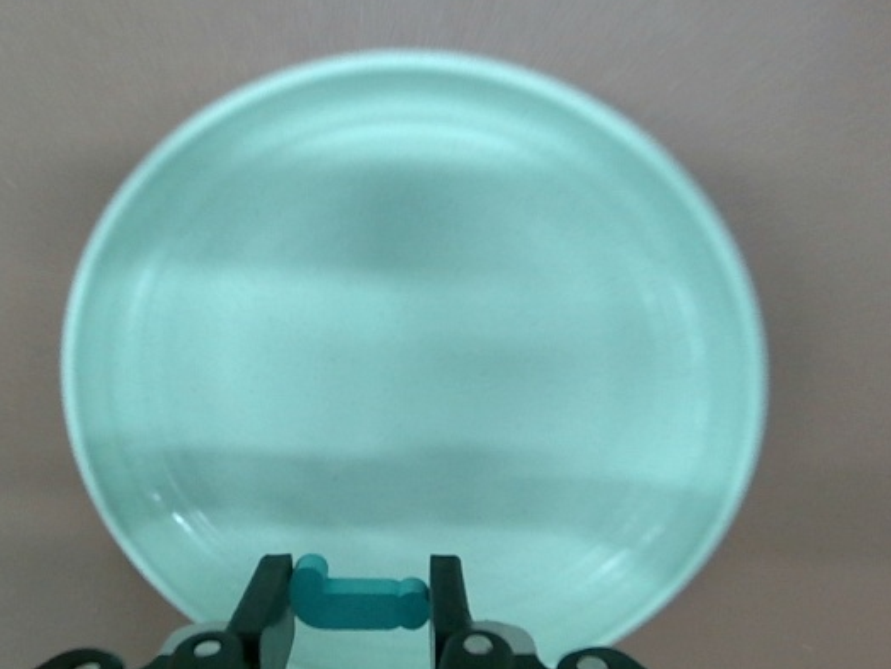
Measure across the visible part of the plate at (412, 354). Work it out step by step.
Real size ≈ 19.3 cm
Opposite edges: (67, 308), (766, 390)
Apparent size = √((766 − 67)² + (390 − 308)²) = 704 px
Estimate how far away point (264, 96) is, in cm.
16.3
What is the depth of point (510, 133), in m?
0.176
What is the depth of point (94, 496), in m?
0.199
